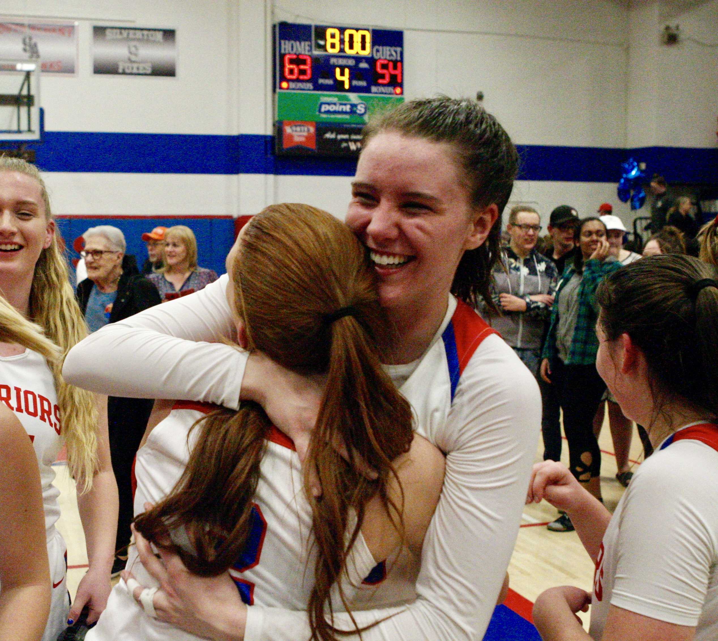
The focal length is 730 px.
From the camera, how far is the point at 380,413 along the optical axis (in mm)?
1030

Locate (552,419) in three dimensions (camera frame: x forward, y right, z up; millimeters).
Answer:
(4617, 1227, -625)

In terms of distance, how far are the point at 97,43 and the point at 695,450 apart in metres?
9.81

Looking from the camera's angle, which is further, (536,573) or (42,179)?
(536,573)

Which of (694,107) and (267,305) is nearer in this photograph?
(267,305)

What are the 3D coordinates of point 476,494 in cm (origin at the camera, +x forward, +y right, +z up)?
(104, 17, -25)

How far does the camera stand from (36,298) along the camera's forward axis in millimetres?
1874

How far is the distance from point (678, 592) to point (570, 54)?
11034 millimetres

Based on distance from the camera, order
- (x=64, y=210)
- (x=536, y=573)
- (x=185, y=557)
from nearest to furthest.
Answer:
(x=185, y=557) → (x=536, y=573) → (x=64, y=210)

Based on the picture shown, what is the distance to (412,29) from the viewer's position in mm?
10250

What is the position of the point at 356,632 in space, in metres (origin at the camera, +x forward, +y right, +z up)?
(1.01, 0.00, -0.43)

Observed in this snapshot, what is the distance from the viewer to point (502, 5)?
34.8ft

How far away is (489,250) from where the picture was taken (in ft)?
4.80

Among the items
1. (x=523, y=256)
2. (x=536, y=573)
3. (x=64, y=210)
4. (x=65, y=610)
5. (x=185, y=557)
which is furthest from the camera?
(x=64, y=210)

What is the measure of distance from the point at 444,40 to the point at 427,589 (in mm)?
10391

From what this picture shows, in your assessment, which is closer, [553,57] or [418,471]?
[418,471]

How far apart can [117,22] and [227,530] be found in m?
9.78

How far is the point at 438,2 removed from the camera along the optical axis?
1038 cm

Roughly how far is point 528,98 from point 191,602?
10.7m

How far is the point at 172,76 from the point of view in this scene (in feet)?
31.4

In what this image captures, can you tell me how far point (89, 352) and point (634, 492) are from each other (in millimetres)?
885

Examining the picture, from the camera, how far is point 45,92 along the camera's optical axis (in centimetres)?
924

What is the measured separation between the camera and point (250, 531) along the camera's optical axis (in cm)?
99
